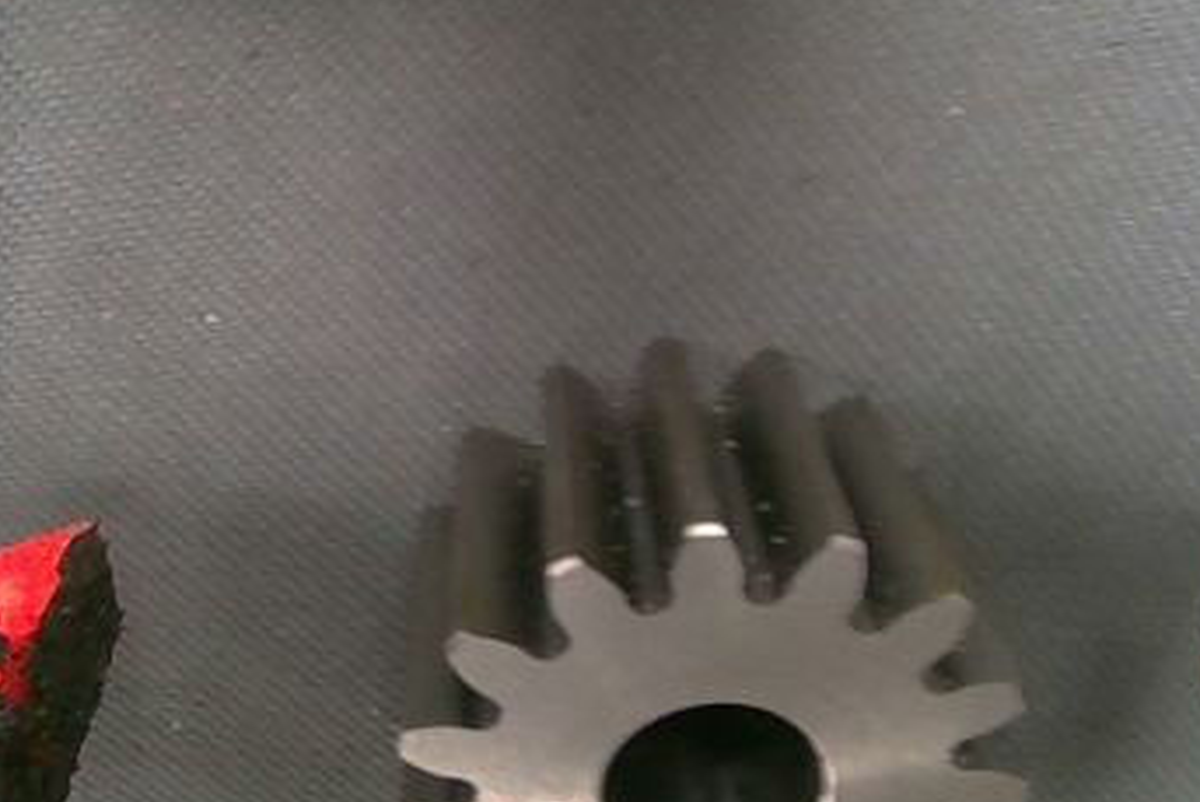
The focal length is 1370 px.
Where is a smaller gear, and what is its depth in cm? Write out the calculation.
Position in the image: (715, 579)
Edge pixels: (418, 668), (984, 668)
Apparent span = 984 - 418 = 566 px
True span ~ 3.8 cm
Distance from the camera = focal length * true span / apparent span = 1370 * 3.8 / 566 = 9.2 cm
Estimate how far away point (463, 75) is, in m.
0.10
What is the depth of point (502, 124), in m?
0.10
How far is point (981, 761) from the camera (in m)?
0.09
